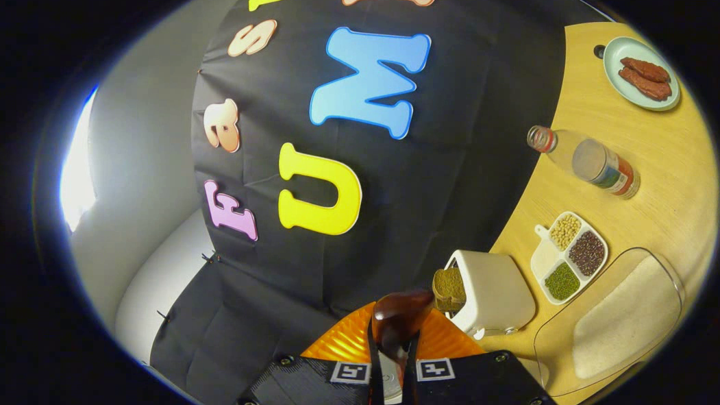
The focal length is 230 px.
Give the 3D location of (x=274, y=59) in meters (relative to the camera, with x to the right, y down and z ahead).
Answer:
(-0.325, -0.562, 0.577)

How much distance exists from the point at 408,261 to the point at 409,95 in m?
0.60

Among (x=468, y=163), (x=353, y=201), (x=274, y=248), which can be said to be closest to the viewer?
(x=468, y=163)

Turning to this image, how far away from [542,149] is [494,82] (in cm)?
39.3

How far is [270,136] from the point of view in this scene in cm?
70.7

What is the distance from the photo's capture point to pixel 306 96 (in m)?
0.61

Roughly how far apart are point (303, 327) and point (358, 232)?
2.084 ft

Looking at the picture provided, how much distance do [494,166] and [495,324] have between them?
460 mm

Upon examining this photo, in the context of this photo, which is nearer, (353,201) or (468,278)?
(468,278)

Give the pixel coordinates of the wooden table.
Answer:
(670,210)

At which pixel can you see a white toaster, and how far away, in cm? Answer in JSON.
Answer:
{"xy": [495, 292], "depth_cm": 31.8}

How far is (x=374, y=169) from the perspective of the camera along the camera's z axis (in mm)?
645

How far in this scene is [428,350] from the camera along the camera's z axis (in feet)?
0.24

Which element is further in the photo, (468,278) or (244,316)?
(244,316)

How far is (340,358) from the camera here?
2.81 inches

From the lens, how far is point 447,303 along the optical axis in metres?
0.38

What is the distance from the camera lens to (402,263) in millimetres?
746

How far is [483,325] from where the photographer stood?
289 mm

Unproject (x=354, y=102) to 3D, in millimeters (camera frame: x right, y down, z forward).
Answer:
(-24, -319, 570)

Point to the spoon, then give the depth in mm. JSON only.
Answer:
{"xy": [397, 316], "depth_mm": 84}
